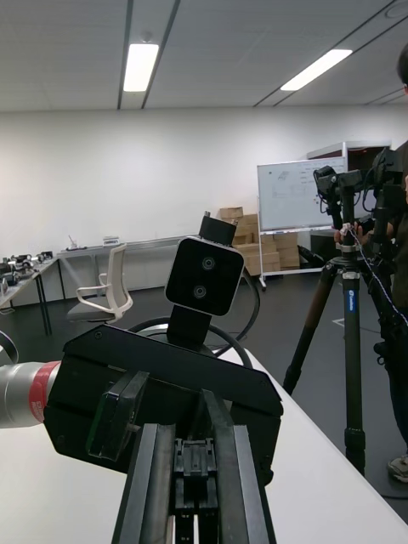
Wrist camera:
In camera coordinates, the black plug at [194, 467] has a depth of 0.085 meters.
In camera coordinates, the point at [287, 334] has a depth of 3.198 meters.
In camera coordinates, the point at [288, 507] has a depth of 0.538 meters.
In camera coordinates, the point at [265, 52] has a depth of 3.409 meters.
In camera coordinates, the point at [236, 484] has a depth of 0.073 meters.
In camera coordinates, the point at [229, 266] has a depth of 0.203 meters.
